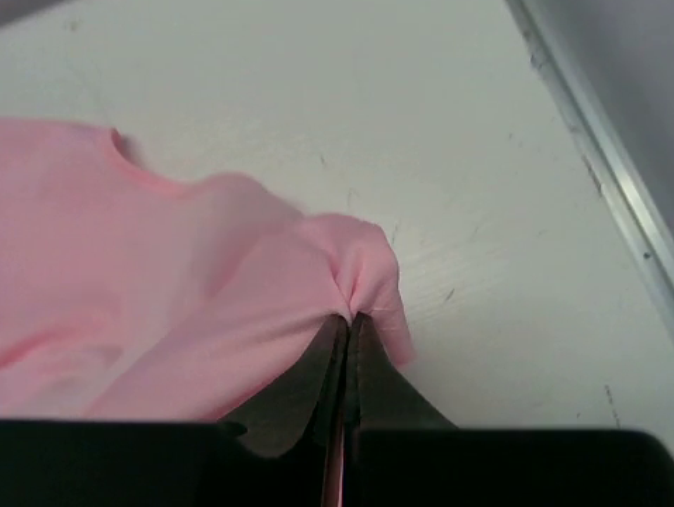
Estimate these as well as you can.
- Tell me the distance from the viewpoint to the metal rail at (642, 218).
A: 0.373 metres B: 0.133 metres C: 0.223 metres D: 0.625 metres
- A: 0.373 metres
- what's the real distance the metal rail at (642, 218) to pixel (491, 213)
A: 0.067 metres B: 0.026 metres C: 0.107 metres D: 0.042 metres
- C: 0.107 metres
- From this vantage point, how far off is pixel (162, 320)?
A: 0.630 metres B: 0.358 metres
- B: 0.358 metres
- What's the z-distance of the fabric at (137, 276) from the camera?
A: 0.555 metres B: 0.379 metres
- B: 0.379 metres
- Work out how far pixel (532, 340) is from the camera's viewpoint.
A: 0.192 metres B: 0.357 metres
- B: 0.357 metres
